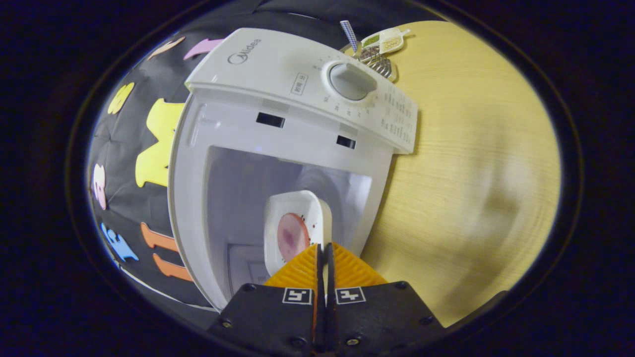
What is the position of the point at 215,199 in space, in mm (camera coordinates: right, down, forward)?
(-254, 49, 324)

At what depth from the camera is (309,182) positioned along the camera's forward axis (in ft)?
1.102

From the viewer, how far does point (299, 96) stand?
0.303 ft

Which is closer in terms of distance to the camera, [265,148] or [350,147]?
[265,148]

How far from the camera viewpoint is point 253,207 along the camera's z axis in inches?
15.13

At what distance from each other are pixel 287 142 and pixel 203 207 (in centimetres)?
9.9

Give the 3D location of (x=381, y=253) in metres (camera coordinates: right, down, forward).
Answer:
(0.091, 0.118, 0.198)

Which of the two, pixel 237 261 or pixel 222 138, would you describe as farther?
pixel 237 261

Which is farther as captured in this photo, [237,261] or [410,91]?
[237,261]

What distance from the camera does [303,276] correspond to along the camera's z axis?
8.7 centimetres

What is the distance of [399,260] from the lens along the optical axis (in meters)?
0.169

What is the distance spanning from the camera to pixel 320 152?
149mm

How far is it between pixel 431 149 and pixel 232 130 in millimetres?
214

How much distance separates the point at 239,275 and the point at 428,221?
38.0cm

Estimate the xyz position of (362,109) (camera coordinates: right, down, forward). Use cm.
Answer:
(3.7, -6.9, 11.7)

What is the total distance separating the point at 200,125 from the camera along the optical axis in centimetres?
9.1

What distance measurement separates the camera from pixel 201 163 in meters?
0.100

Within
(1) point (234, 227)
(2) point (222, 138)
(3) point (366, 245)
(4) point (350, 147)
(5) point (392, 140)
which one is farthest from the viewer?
(1) point (234, 227)

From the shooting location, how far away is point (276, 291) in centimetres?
6.0

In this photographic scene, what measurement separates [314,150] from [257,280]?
343 mm

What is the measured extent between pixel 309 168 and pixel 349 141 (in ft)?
0.624

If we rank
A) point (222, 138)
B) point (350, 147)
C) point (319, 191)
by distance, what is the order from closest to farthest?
point (222, 138)
point (350, 147)
point (319, 191)

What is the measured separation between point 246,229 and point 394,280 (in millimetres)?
377
